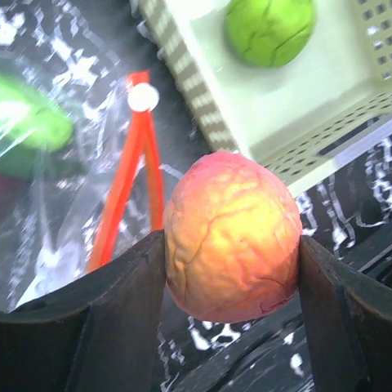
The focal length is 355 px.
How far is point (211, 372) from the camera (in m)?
0.340
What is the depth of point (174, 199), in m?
0.136
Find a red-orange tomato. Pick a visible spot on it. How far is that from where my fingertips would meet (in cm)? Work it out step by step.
Where the fingertips would meet: at (231, 241), depth ≈ 14.9 cm
Red-orange tomato: at (232, 237), depth ≈ 12.0 cm
Ahead = object depth - fingertip depth = 12.0 - 14.9 = -2.9 cm
Right of the fingertips ≈ 0.1 cm
Down from the fingertips ≈ -0.5 cm
Distance = √(ahead² + right² + down²) = √((-2.9)² + 0.1² + (-0.5)²) = 2.9 cm
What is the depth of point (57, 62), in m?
0.258
